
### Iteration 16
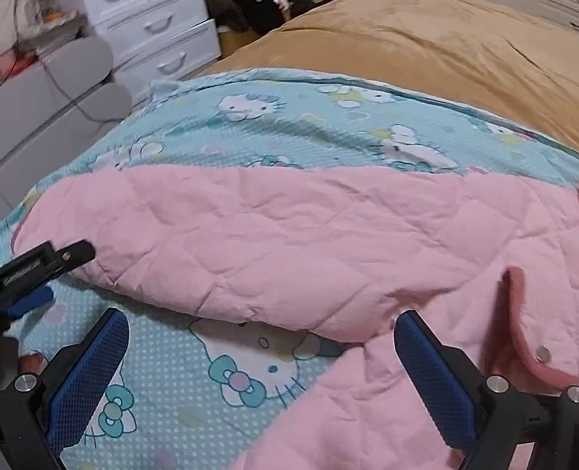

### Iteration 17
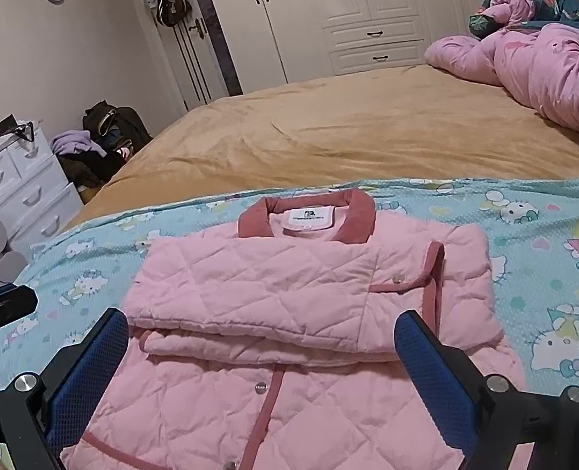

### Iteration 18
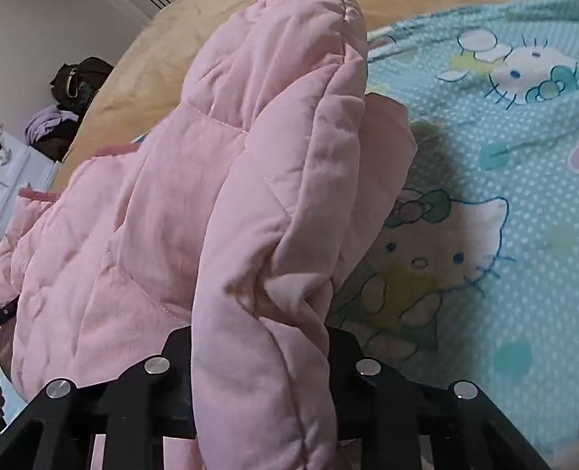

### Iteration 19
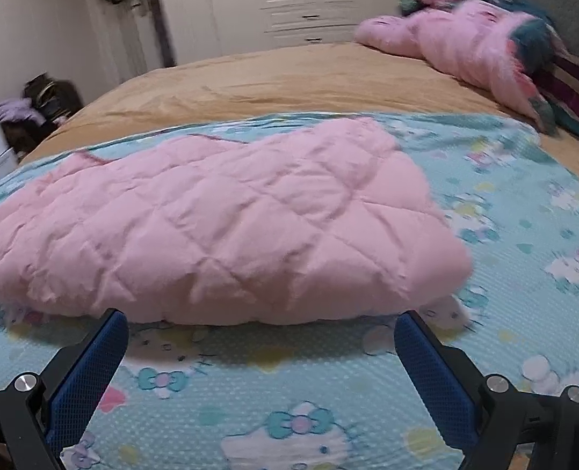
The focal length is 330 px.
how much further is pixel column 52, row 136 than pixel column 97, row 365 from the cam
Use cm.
86.1

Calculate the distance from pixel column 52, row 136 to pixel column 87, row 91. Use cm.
220.7

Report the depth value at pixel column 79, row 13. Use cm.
223.4

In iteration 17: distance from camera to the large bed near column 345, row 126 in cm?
95.1

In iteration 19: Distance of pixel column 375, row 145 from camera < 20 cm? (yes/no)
No

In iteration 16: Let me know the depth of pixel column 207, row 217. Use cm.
30.0

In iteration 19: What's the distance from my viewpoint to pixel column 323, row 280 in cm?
24.3

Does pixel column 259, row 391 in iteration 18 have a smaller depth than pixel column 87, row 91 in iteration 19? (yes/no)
Yes

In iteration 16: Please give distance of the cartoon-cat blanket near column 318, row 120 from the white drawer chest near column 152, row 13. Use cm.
108.3

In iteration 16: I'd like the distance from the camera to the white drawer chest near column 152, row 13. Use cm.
99.8

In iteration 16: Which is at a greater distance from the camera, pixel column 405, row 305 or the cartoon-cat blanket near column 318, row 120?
cartoon-cat blanket near column 318, row 120

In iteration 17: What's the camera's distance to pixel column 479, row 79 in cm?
108.7

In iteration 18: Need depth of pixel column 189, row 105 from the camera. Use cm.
12.8

